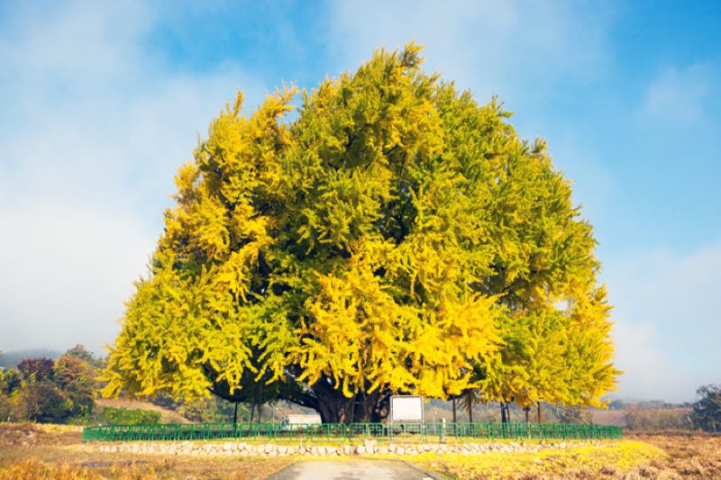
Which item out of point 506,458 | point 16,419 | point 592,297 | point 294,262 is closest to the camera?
point 506,458

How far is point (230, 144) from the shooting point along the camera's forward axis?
22578 millimetres

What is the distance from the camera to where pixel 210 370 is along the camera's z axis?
2252 cm

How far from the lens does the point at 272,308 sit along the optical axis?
21.5 m

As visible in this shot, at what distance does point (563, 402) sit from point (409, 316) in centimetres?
1090

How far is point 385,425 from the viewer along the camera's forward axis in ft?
66.3

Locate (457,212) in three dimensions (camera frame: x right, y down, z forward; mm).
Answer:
(4421, -1275, 21266)

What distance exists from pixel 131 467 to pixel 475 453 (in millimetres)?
12653

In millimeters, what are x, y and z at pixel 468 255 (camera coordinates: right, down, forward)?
(4987, 709, 21578)

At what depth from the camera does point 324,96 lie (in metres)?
24.2

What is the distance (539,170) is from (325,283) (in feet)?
52.6

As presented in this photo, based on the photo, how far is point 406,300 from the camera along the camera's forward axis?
22.7m

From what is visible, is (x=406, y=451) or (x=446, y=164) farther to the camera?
(x=446, y=164)

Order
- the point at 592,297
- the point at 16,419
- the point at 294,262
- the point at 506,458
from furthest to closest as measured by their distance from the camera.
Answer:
1. the point at 16,419
2. the point at 592,297
3. the point at 294,262
4. the point at 506,458

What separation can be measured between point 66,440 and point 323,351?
20.6m

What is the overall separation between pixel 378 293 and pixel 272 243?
6519 mm

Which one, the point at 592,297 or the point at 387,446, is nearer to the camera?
the point at 387,446

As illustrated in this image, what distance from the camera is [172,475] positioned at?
38.9 feet

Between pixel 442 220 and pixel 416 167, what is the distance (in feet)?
12.7

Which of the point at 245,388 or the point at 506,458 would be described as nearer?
the point at 506,458

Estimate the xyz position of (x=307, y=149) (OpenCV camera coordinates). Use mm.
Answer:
(-2365, -4084, 20906)

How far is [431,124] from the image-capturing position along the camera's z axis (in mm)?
22688

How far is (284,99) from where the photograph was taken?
25422 mm
